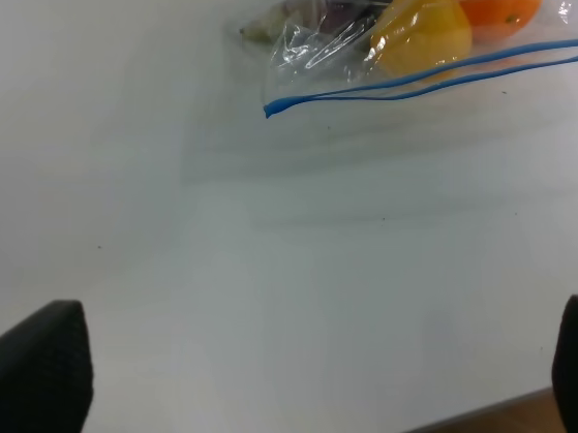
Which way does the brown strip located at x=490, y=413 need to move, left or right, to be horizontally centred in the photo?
Left

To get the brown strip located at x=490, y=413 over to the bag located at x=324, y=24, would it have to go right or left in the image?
Left

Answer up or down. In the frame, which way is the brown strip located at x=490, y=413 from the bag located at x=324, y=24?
Down

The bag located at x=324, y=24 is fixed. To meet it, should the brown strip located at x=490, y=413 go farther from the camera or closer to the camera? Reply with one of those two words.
Farther

